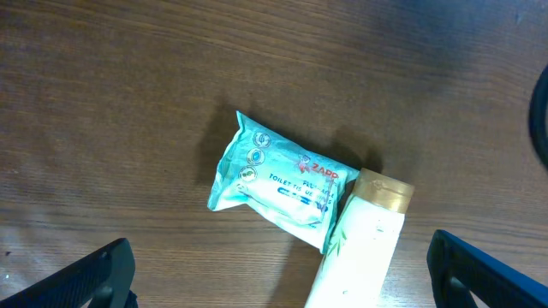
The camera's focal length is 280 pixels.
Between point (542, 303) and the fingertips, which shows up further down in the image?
Point (542, 303)
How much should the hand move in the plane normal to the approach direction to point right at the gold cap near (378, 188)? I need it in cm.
Right by 8.6 centimeters, down by 5.4 centimeters
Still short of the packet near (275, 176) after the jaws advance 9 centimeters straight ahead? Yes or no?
Yes
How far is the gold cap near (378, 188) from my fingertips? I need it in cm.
Around 16.0 centimeters
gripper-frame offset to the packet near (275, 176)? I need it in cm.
Right by 0.1 centimeters, down by 4.0 centimeters, forward by 11.9 centimeters
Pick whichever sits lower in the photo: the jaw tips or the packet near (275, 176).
The jaw tips
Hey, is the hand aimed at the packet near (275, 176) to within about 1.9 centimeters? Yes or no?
No
